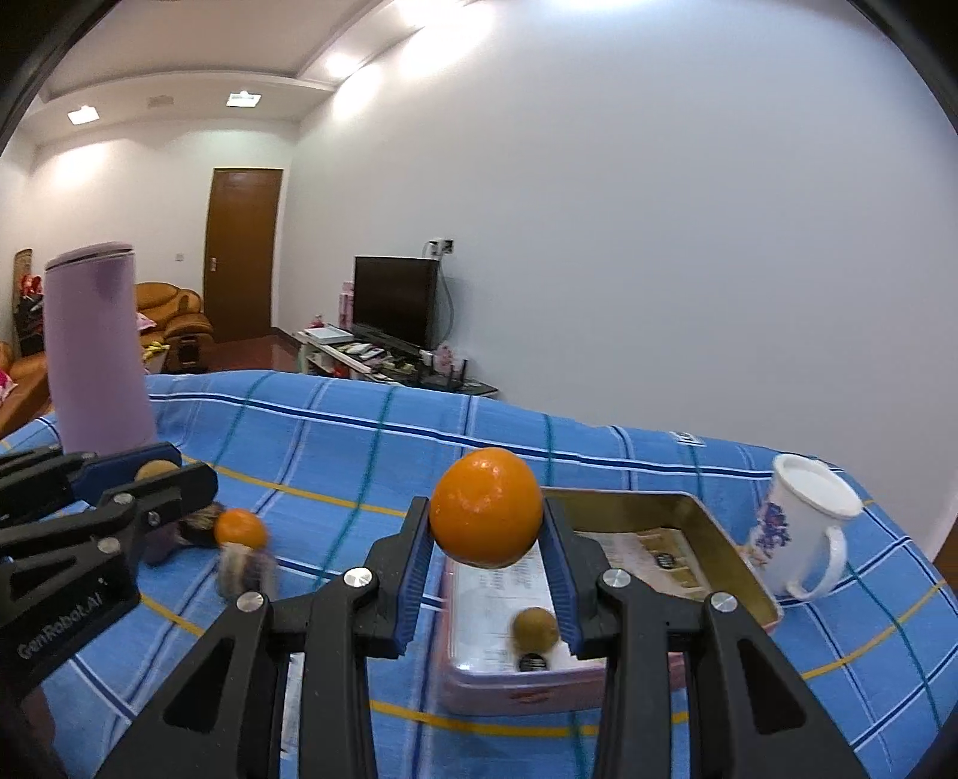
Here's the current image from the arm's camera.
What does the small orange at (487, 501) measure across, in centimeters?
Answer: 3.4 centimeters
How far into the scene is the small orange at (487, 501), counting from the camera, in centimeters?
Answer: 10.0 centimeters
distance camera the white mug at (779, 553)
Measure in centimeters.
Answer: 20.7 centimeters
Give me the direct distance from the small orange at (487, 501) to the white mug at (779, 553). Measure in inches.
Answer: 10.8 inches
